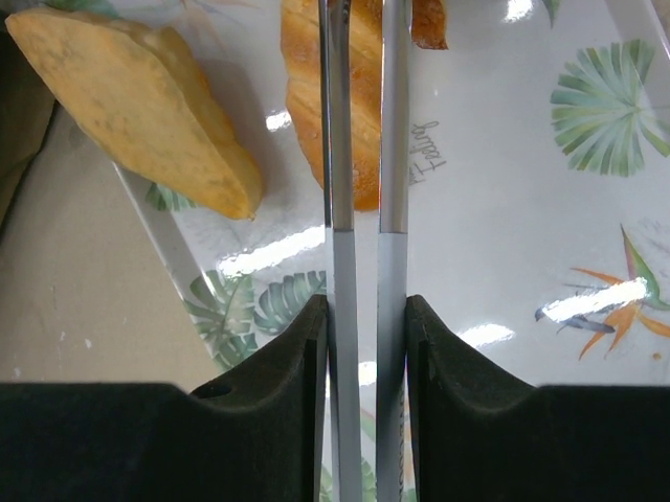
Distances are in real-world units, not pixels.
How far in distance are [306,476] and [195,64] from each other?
23.0cm

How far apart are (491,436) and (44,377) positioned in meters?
0.402

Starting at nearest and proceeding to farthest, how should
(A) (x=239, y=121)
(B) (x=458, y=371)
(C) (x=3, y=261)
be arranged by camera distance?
(B) (x=458, y=371)
(A) (x=239, y=121)
(C) (x=3, y=261)

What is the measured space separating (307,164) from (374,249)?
6.5 cm

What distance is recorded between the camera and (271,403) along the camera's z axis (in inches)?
2.53

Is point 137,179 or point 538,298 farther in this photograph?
point 137,179

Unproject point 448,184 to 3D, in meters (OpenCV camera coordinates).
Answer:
(0.065, -0.038, 0.256)

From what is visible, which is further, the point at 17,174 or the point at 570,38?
the point at 17,174

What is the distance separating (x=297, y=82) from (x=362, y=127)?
0.044 m

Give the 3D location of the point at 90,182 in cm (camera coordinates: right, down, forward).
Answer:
(-16.8, -4.7, 32.5)

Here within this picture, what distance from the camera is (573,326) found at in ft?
0.820

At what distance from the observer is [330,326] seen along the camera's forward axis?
13.2cm

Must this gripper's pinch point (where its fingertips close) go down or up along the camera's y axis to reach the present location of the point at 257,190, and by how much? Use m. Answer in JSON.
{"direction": "up", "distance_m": 0.052}

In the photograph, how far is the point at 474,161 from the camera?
251 mm

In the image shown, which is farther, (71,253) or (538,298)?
(71,253)

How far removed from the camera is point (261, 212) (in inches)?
11.37

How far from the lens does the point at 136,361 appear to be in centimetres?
33.8

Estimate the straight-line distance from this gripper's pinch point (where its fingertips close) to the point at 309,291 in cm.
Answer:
14.2

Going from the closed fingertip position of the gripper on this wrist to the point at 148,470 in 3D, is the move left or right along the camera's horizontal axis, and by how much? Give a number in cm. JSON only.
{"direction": "left", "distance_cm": 2.5}

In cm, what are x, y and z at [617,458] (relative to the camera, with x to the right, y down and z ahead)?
(2.0, 1.4, 2.9)

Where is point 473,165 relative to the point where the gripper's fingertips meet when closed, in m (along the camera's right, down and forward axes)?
(0.067, -0.066, 0.102)

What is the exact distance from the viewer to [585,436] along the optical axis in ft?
0.100

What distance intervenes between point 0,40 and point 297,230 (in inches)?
9.05

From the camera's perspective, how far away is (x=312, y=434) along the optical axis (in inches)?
3.58

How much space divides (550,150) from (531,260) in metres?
0.063

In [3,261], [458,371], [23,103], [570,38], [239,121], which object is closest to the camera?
[458,371]

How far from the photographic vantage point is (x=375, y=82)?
0.230 m
